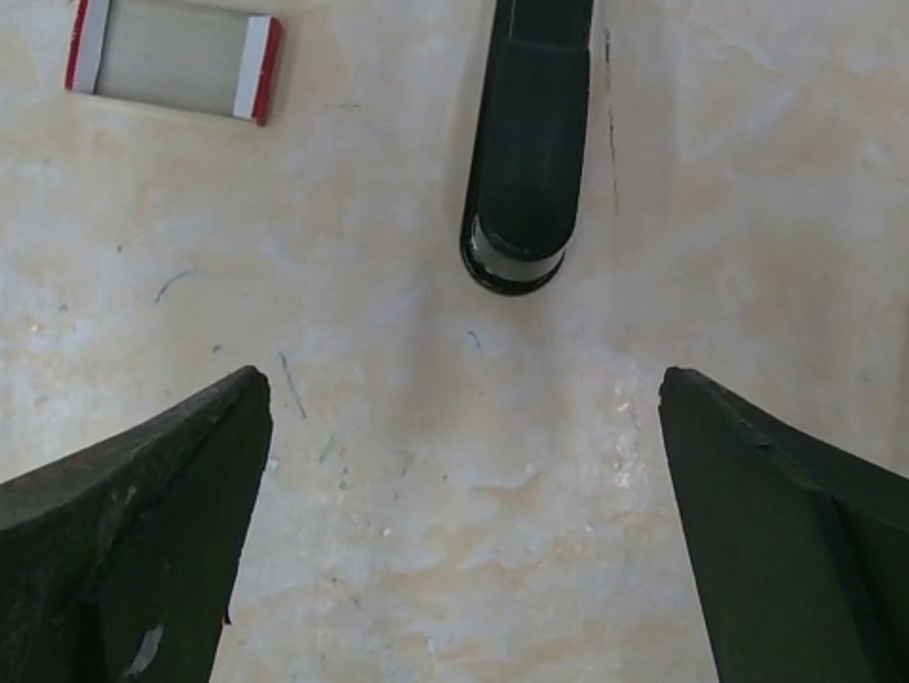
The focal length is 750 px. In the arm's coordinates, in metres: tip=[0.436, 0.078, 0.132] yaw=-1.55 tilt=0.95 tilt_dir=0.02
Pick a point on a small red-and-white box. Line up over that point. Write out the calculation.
Small red-and-white box: at (153, 50)
Where the gripper would land: (473, 362)
Error right in the image ≈ -0.114 m
Error up in the image ≈ 0.109 m
Image right, in the arm's axes = (cos(yaw), sin(yaw)) = (cos(-1.55), sin(-1.55)) = (0.021, -1.000)
Image up, in the arm's axes = (-sin(yaw), cos(yaw)) = (1.000, 0.021)
Move = error right · image right + error up · image up = -0.114 · (0.021, -1.000) + 0.109 · (1.000, 0.021) = (0.107, 0.116) m
Target = tip + move = (0.436, 0.078) + (0.107, 0.116) = (0.543, 0.194) m
Length of the move = √(0.107² + 0.116²) = 0.158 m
Lined up before the move (within 0.02 m)? 0.158 ≥ 0.02, so no
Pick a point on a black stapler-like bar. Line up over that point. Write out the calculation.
Black stapler-like bar: at (523, 183)
Where the gripper would land: (473, 362)
Error right in the image ≈ 0.014 m
Error up in the image ≈ 0.051 m
Image right, in the arm's axes = (cos(yaw), sin(yaw)) = (cos(-1.55), sin(-1.55)) = (0.021, -1.000)
Image up, in the arm's axes = (-sin(yaw), cos(yaw)) = (1.000, 0.021)
Move = error right · image right + error up · image up = 0.014 · (0.021, -1.000) + 0.051 · (1.000, 0.021) = (0.051, -0.013) m
Target = tip + move = (0.436, 0.078) + (0.051, -0.013) = (0.487, 0.065) m
Length of the move = √(0.051² + (-0.013)²) = 0.053 m
Lined up before the move (within 0.02 m)? 0.053 ≥ 0.02, so no
